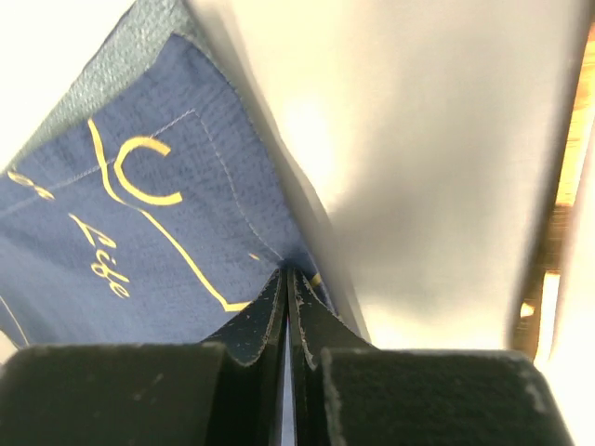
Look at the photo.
pixel (98, 200) depth estimate:
7 inches.
farthest of pixel (359, 51) and pixel (449, 309):
Pixel (449, 309).
distance from pixel (98, 200) to pixel (449, 309):
7 inches.
pixel (283, 224) vs pixel (499, 291) depth delta:
1 inch.
